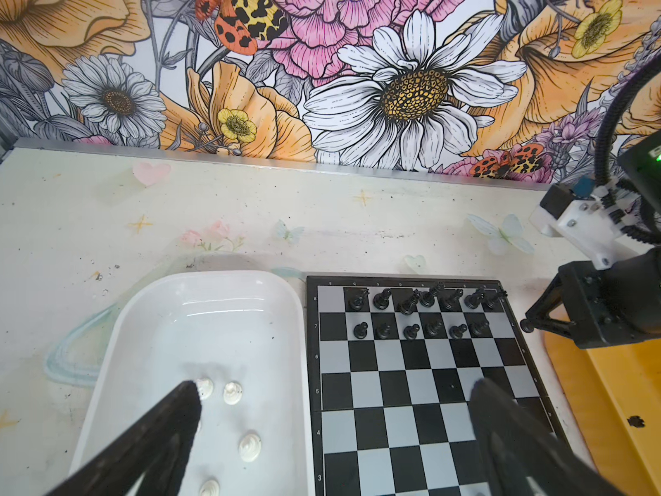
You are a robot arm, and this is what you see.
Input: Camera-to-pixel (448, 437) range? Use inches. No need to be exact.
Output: In camera coordinates, pixel (448, 437) has a depth of 11 in.
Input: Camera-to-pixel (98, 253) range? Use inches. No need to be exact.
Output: In camera coordinates, pixel (98, 253) has a depth of 14 in.
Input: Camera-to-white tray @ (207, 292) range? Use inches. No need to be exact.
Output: In camera coordinates, the white tray @ (207, 292) has a depth of 12 in.
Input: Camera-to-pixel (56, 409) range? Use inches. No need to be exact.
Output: In camera coordinates, pixel (56, 409) has a depth of 11 in.
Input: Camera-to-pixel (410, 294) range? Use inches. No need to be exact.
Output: In camera coordinates, pixel (410, 294) has a depth of 15 in.
